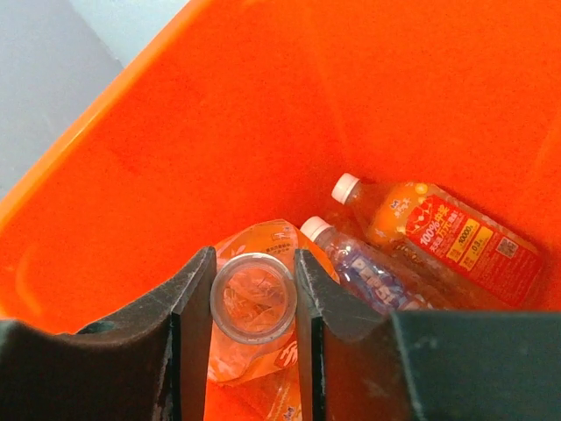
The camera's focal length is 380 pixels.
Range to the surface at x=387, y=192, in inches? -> 14.5 in
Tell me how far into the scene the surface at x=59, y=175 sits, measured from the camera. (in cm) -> 21.3 cm
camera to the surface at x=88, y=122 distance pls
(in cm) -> 22.1 cm
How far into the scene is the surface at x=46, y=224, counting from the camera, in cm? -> 21.2 cm
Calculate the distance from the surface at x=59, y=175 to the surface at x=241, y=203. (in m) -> 0.147 m
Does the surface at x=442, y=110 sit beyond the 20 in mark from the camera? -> no
